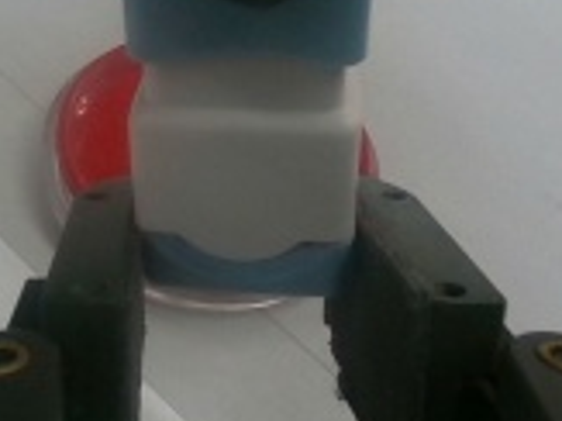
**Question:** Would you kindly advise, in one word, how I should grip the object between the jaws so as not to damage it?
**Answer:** Gently

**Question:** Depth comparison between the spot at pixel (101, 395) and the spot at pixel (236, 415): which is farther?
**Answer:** The spot at pixel (236, 415).

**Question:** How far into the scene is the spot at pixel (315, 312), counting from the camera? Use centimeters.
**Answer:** 17 cm.

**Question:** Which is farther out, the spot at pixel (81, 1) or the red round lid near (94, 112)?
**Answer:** The spot at pixel (81, 1).

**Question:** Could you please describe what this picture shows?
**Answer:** Two dark gripper jaws hold a blue and white object above a round red item with a clear rim, which rests on a pale surface.

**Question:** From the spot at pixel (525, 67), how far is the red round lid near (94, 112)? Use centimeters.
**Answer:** 14 cm.

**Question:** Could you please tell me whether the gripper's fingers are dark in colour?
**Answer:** Yes, they are.

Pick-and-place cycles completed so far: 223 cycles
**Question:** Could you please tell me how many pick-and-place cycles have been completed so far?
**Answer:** 223 cycles

